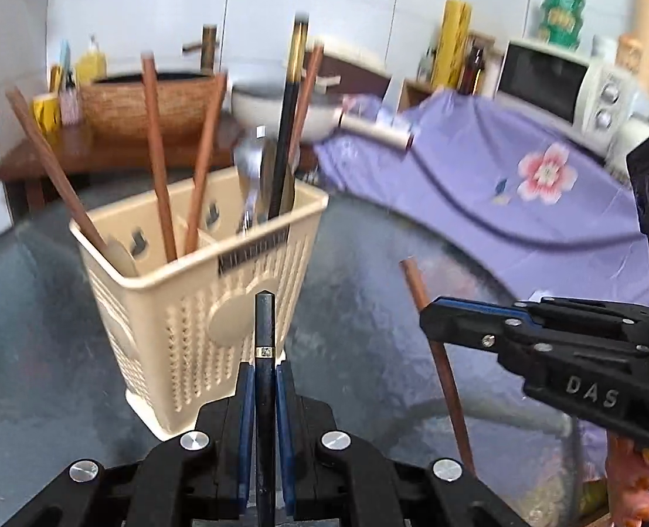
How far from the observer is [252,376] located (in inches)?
4.24

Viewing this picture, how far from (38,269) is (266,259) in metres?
0.327

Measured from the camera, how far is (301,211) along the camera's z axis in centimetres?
20.7

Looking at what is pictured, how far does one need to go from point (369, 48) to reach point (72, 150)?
3.415 feet

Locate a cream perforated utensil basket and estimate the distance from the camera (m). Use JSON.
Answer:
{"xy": [208, 307], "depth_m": 0.177}

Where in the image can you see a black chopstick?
(265, 329)

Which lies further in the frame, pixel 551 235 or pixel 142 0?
pixel 142 0

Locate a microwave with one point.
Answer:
(554, 89)

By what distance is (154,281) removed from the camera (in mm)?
135

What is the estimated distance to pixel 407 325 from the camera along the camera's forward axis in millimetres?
390

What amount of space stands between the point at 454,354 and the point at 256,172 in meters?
0.277

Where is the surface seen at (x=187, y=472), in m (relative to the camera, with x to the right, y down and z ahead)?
(-0.028, 0.045, 0.064)

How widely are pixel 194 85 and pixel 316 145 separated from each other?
0.327 metres

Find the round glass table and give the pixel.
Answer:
(3, 353)

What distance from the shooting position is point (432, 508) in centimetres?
5.9

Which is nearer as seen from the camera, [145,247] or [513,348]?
[513,348]

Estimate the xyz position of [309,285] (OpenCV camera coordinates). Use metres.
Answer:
(-0.017, 0.025, 0.412)

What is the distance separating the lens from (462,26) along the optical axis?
996 millimetres

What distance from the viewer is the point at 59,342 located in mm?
259

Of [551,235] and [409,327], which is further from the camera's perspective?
[551,235]

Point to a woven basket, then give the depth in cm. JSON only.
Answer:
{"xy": [116, 111], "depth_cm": 63.9}

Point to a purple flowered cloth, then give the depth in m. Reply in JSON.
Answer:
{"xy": [530, 190], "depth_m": 0.760}

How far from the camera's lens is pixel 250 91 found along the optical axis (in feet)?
2.520
